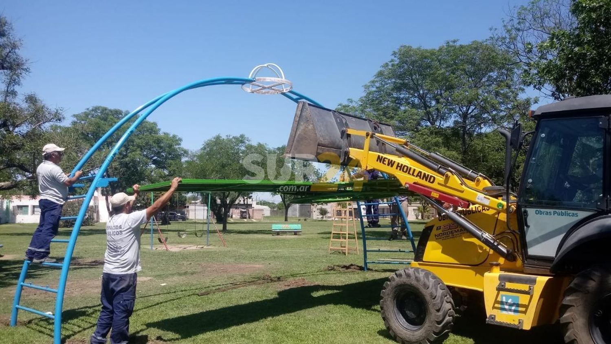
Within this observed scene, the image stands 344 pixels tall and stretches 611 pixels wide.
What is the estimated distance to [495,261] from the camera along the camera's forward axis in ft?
19.4

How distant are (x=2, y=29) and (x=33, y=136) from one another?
5.31 meters

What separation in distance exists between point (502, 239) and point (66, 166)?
27596mm

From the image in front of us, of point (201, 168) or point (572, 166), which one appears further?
point (201, 168)

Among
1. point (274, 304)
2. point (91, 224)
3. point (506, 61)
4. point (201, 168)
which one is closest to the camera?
point (274, 304)

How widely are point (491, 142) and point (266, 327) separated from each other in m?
18.7

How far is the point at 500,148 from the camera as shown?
22.6 meters

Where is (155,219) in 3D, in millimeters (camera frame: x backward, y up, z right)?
(-21922, -2293, -7192)

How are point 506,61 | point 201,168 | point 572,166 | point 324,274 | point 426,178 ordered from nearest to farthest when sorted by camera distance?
1. point 572,166
2. point 426,178
3. point 324,274
4. point 506,61
5. point 201,168

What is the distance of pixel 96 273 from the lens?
41.7 ft

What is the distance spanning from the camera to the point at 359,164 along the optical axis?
7.34 meters

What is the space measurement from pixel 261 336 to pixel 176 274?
21.8 ft

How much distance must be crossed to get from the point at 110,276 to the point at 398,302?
389 cm

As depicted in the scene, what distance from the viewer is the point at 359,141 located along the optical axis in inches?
303

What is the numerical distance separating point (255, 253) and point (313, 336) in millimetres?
11500

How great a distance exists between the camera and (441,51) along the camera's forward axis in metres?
31.3

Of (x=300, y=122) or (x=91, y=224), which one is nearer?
(x=300, y=122)

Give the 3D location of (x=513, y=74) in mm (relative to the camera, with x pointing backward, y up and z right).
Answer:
(-27875, 5919, 12694)

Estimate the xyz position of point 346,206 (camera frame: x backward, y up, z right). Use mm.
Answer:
(-20234, -1522, 1793)

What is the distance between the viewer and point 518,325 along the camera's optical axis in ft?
17.3

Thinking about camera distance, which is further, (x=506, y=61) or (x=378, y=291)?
(x=506, y=61)

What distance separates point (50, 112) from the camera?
72.0ft

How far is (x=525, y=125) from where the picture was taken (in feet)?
68.2
